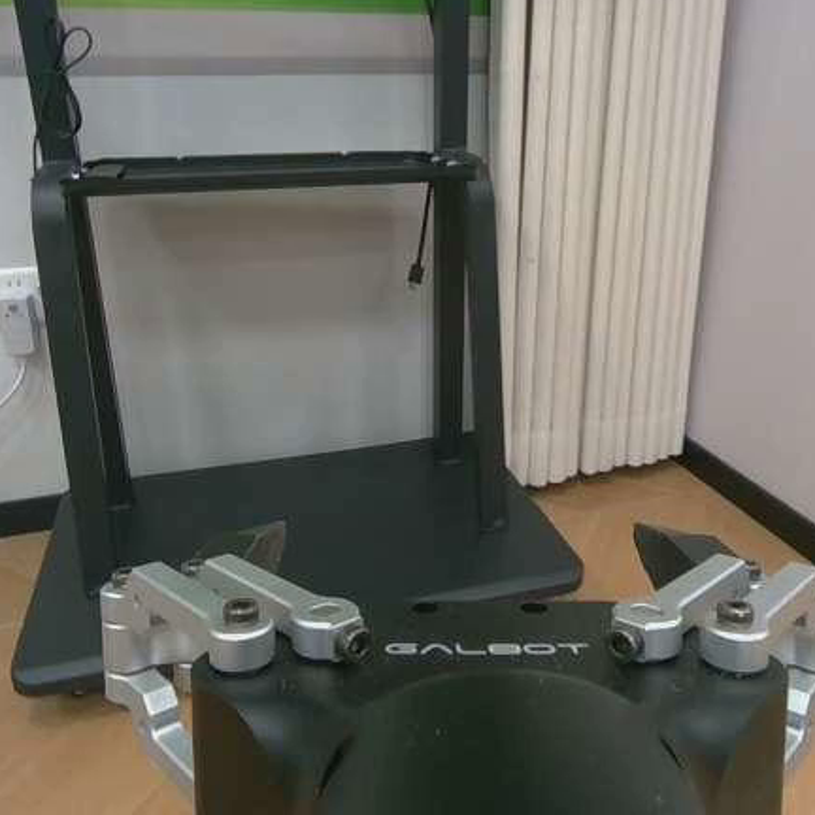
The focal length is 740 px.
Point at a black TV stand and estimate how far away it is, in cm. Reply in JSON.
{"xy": [419, 517], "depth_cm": 108.7}
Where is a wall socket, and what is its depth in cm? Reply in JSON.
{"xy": [0, 282], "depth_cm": 105.1}
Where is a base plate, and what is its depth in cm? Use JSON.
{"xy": [382, 517], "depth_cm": 108.7}
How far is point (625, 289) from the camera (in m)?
1.216
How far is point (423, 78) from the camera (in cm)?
114.6
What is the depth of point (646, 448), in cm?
133.8
